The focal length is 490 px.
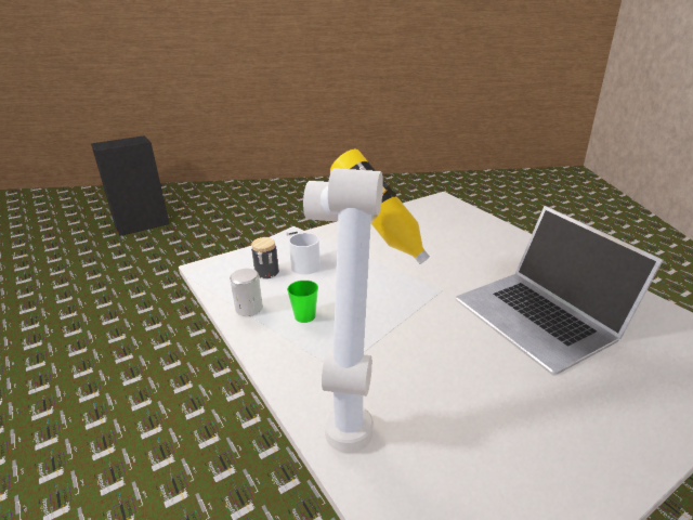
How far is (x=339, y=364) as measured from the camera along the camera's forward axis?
876mm

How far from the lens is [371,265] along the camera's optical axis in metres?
1.54

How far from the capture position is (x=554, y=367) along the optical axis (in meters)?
1.11

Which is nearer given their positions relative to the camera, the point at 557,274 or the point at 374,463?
the point at 374,463

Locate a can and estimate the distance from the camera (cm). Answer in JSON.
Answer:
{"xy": [246, 291], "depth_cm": 128.7}

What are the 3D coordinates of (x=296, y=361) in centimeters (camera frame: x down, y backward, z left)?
(23.9, -117.5, 11.9)

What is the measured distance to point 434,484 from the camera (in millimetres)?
881

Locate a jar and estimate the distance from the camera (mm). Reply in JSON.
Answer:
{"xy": [265, 257], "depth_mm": 1445}

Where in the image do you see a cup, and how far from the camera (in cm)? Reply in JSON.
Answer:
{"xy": [303, 304], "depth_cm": 126.0}

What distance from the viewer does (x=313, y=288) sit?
1.31 m

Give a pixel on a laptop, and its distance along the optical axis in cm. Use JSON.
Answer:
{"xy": [565, 293], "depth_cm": 131.9}

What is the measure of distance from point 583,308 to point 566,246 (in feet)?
0.57

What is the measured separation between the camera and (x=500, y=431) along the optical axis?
0.98 meters

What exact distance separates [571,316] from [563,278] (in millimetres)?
113

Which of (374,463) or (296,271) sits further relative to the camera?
(296,271)

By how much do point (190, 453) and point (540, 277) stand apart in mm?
1548

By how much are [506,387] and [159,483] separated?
4.860ft

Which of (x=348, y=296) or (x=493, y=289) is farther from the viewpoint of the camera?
(x=493, y=289)

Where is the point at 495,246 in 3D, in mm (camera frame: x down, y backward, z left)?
(-45, -1633, -500)

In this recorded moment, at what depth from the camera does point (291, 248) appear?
58.12 inches

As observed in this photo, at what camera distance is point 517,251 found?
1.60 meters
